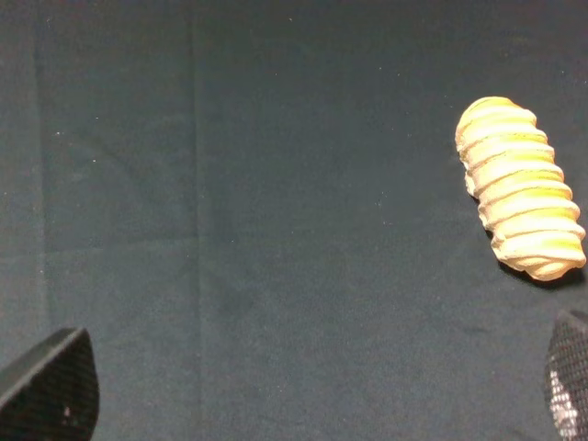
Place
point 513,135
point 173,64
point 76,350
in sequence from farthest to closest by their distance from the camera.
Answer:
point 173,64
point 513,135
point 76,350

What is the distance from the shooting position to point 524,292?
379 mm

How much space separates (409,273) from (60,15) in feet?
1.206

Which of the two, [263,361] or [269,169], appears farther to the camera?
[269,169]

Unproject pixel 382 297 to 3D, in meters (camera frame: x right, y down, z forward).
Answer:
(0.055, 0.049, 0.371)

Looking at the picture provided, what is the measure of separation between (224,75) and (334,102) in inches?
3.69

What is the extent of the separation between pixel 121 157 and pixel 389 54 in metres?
0.242

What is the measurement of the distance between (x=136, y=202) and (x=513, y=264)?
0.261 m

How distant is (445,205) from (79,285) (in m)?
0.259

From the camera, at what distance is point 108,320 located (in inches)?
13.83

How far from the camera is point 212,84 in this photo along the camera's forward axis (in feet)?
1.496

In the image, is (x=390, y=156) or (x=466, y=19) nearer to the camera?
(x=390, y=156)

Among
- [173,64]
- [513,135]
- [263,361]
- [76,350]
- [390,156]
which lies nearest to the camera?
[76,350]

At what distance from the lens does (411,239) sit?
0.394 meters

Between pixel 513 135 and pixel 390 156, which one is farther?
pixel 390 156

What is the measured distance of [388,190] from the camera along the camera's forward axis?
0.414m

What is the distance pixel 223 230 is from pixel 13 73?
22.2 centimetres

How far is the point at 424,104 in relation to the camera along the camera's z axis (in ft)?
1.507

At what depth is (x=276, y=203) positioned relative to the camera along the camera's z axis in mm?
402

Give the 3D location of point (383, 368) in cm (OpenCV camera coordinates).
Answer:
(5.2, 9.0, 34.6)

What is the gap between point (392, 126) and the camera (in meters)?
0.446

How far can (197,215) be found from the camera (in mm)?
393

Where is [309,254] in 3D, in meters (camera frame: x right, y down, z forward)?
(0.007, 0.021, 0.383)
